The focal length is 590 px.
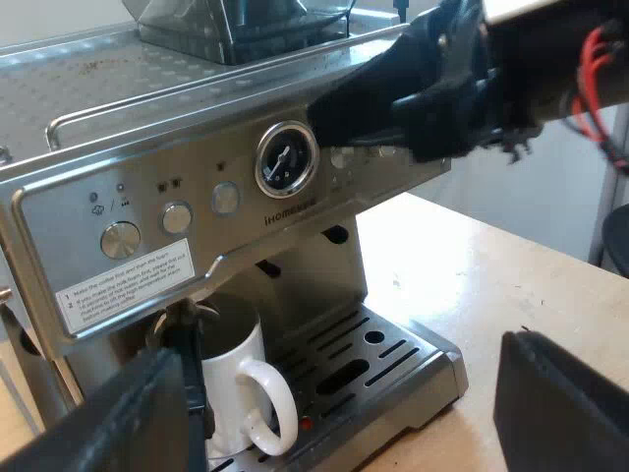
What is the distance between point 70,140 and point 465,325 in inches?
18.98

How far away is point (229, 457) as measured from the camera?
44.2 centimetres

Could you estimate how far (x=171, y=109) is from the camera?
291 millimetres

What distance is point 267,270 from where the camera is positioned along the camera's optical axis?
1.410 feet

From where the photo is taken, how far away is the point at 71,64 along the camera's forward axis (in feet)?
1.296

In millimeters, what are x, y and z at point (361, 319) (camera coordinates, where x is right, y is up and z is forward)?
(37, -65, 572)

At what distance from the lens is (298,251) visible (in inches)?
20.61

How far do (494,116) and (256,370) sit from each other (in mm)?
257

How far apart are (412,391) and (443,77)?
36.1cm

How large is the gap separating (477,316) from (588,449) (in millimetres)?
589

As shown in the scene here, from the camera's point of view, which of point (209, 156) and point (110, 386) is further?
point (209, 156)

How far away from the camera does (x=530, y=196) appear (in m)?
1.432

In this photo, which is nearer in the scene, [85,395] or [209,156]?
[209,156]

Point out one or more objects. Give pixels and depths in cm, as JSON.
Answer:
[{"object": "steel coffee machine", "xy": [197, 147], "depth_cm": 29.7}, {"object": "white mug", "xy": [231, 379], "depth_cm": 40.6}, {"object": "pale wooden table", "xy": [491, 265], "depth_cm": 73.9}]

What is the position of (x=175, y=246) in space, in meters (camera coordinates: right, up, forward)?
(-0.076, 0.002, 0.309)

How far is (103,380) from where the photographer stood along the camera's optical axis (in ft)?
1.407

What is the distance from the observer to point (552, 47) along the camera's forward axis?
19.7cm

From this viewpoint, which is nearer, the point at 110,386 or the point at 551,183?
the point at 110,386
